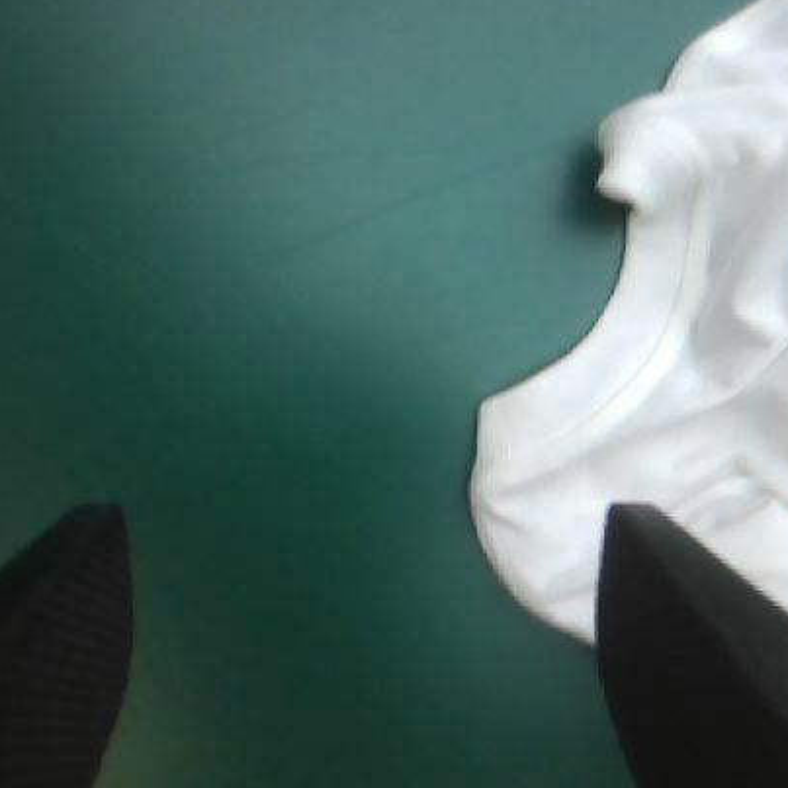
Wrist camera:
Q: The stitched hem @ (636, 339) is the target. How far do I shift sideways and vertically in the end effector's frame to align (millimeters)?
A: right by 86, down by 43
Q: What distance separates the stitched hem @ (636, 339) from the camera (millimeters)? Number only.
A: 306
